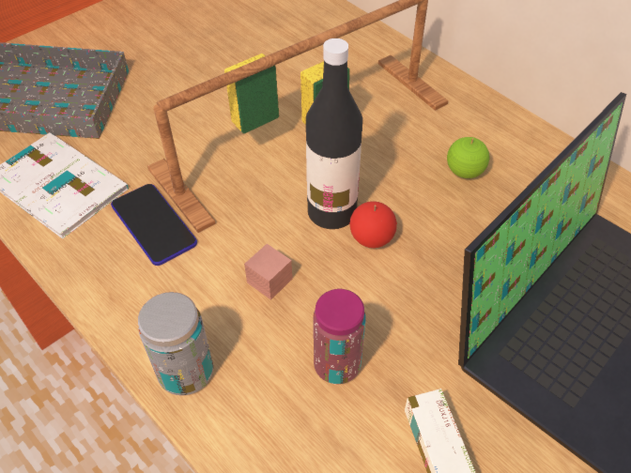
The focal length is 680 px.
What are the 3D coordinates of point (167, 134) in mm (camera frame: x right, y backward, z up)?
(-205, -949, 141)

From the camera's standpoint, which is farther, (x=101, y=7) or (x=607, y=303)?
(x=101, y=7)

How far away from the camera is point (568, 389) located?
841 mm

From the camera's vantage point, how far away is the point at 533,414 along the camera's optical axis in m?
0.821

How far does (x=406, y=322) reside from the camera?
0.918 meters

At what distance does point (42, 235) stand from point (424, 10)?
692 mm

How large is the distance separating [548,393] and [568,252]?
0.234 metres

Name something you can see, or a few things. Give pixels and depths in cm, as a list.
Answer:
- phone (154, 224): 101.5 cm
- laptop (586, 313): 91.0 cm
- bottle (333, 144): 88.1 cm

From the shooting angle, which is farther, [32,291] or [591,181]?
[32,291]

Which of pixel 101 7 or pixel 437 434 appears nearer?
pixel 437 434

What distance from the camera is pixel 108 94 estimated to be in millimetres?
1164

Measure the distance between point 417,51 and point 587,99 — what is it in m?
0.294

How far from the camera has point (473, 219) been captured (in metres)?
1.031

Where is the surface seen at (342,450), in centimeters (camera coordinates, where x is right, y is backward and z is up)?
(3.2, -80.8, -25.5)

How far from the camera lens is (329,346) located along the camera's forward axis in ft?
2.575

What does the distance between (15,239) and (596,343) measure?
2.727 feet

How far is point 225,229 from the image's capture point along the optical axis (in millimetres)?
1020

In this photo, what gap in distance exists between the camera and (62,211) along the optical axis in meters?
1.027
